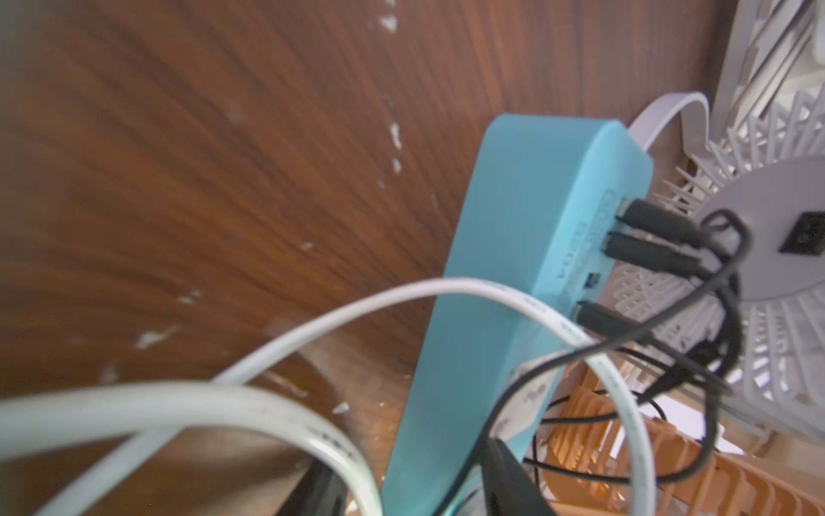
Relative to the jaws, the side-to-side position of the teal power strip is 0.038 m right.
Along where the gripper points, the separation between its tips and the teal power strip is 0.017 m.
